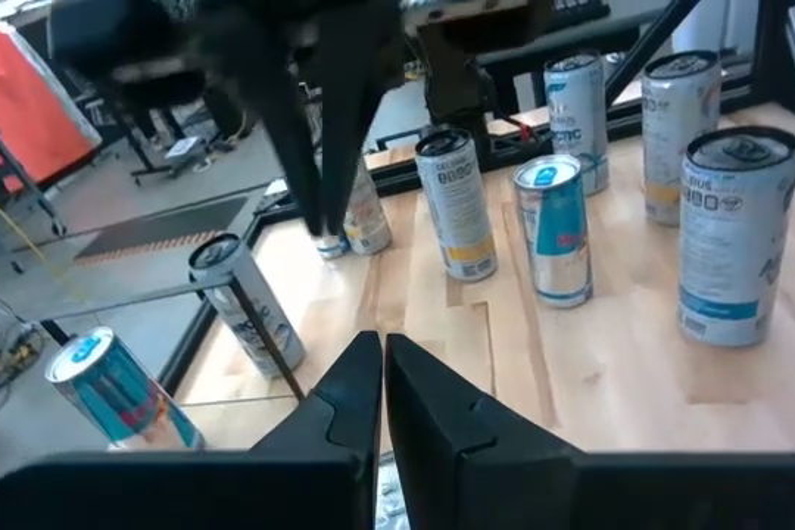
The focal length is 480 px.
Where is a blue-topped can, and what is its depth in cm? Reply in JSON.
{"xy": [548, 178], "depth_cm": 38.5}
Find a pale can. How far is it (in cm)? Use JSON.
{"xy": [741, 161], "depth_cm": 28.4}
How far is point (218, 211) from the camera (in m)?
3.331
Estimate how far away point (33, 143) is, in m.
4.826
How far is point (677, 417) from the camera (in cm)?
33.1
